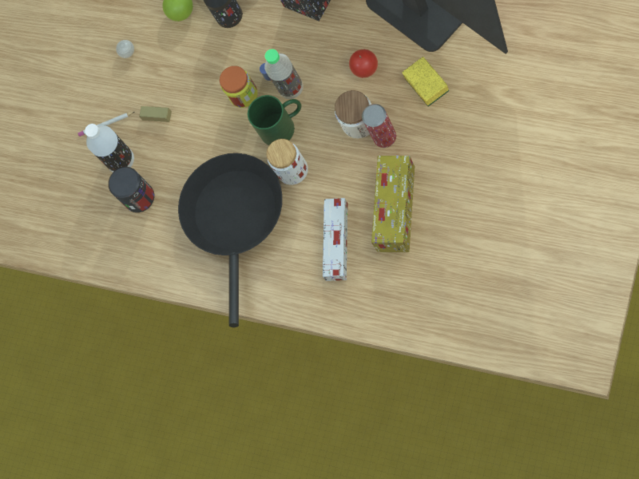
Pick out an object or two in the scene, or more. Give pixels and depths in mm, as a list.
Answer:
- bottle (283,74): 3390 mm
- ball (125,49): 3597 mm

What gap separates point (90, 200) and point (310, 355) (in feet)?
2.87

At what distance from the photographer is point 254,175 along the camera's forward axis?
3.46 meters

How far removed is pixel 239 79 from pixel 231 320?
0.55 metres

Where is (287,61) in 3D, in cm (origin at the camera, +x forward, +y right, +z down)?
(338.8, -7.1, -39.0)

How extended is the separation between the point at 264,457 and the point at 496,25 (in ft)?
4.71

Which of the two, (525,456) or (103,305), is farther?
(103,305)

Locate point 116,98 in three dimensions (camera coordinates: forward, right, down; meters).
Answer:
(3.608, -0.475, -0.329)

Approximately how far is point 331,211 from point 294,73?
1.074 feet

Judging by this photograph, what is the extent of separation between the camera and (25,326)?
4.35 m

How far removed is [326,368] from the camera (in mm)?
4115

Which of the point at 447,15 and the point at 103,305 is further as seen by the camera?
the point at 103,305

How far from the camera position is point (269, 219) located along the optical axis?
3424 millimetres

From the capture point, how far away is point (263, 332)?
4.18m

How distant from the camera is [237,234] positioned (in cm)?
343.0

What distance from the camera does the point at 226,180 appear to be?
347.6 centimetres

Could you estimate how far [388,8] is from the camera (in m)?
3.51

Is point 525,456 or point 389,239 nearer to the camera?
point 389,239
